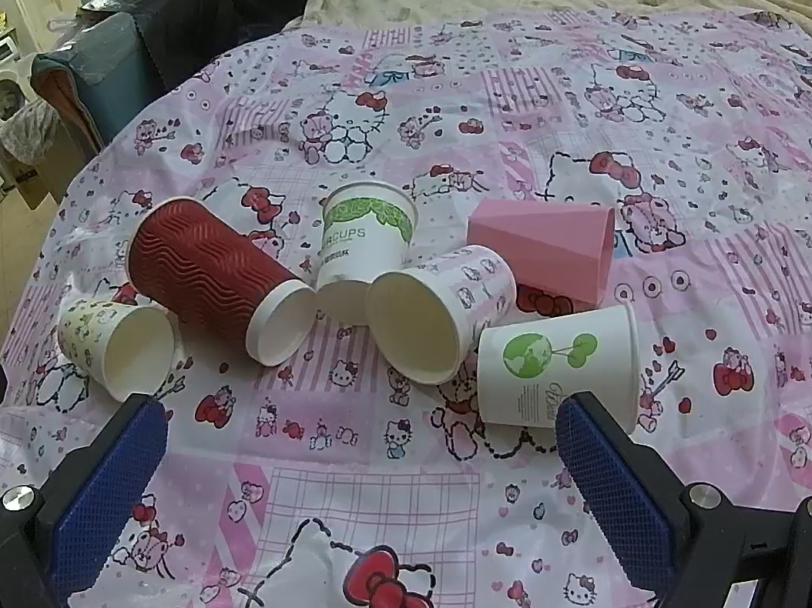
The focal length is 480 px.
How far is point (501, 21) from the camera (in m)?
0.72
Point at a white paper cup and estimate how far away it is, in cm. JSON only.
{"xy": [428, 311], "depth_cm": 24.5}
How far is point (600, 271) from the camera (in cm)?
26.0
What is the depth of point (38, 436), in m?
0.28
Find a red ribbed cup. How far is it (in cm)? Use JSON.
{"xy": [189, 259], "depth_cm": 29.9}
